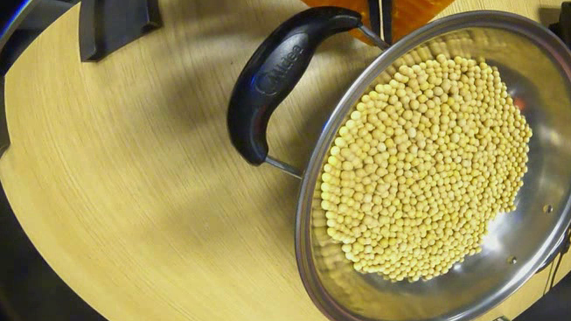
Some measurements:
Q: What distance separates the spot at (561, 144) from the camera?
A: About 161 millimetres.
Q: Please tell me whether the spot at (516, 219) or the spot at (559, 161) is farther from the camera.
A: The spot at (516, 219).
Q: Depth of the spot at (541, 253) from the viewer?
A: About 172 millimetres.
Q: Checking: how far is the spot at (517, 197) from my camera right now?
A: About 198 millimetres.
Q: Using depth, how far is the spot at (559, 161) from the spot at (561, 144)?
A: About 20 millimetres.
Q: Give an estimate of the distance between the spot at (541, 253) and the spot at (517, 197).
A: About 70 millimetres.
